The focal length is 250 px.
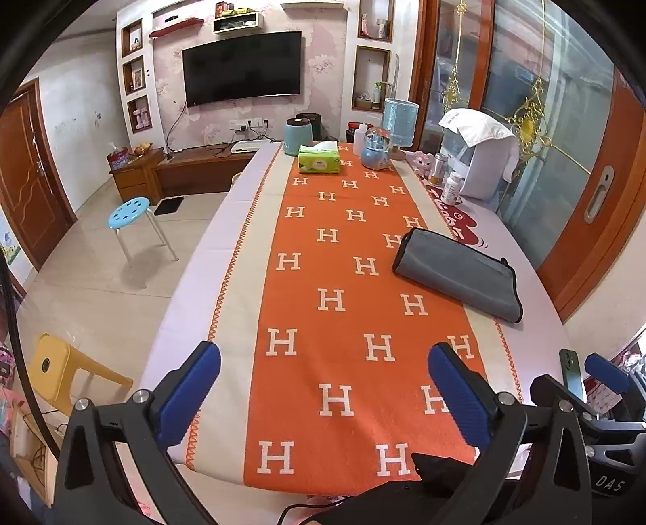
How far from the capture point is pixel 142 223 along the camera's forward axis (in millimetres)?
1826

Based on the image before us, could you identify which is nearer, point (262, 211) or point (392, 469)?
point (392, 469)

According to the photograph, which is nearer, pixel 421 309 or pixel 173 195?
pixel 421 309

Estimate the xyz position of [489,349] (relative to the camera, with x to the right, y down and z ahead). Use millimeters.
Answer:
(302, 136, 359)

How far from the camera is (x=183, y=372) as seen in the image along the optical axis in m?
0.080

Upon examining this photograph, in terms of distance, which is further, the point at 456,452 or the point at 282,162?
the point at 282,162

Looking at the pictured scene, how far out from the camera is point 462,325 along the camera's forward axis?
0.395 meters

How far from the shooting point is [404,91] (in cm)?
158.4

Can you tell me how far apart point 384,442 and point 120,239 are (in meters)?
1.663

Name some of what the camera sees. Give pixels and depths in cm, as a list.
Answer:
- grey towel (460, 275): 46.3 cm
- green tissue box (318, 159): 73.0 cm
- orange H-patterned runner (323, 282): 45.3 cm

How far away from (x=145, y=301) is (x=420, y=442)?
5.306 feet

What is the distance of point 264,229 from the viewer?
0.554m

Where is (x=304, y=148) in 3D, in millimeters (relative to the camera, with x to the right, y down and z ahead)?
(-57, -422, 762)

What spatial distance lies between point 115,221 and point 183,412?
1.560m

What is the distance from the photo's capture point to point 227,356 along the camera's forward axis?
34.3cm

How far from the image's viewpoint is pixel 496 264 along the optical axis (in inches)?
19.68

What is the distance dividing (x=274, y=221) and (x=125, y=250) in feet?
4.381

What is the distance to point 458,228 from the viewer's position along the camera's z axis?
605 millimetres
